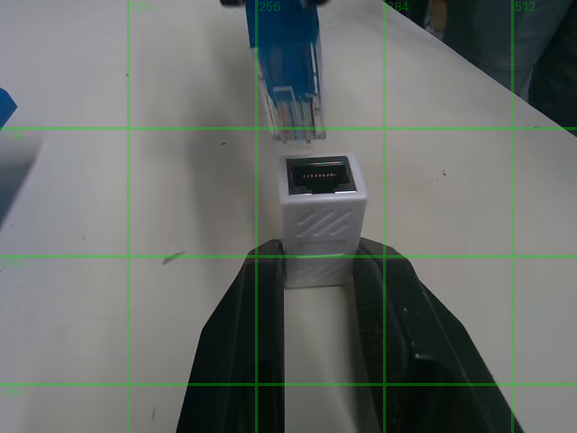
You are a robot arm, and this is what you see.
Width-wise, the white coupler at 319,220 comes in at 20 millimeters.
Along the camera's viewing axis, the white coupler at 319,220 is 87 millimeters out.
